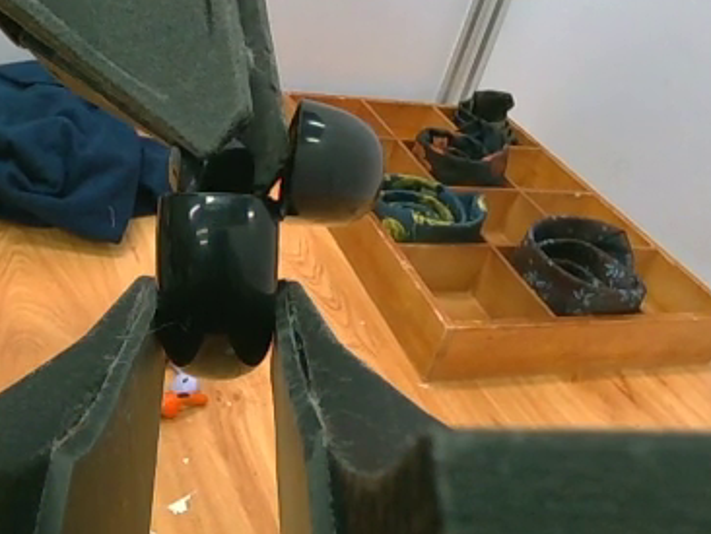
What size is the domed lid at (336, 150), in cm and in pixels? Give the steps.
True size ≈ 1.8 cm
Opposite edges: (326, 221), (343, 112)
Size in the image = √((343 - 326)² + (221 - 112)²) = 110 px
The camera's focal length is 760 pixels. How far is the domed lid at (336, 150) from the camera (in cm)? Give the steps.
Distance from the camera = focal length × true size / size in the image = 760 × 1.8 / 110 = 12.4 cm
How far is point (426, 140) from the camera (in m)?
0.679
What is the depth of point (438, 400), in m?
0.487
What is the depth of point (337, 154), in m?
0.121
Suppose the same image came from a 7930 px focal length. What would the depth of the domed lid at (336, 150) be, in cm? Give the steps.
Distance from the camera = focal length × true size / size in the image = 7930 × 1.8 / 110 = 129.8 cm
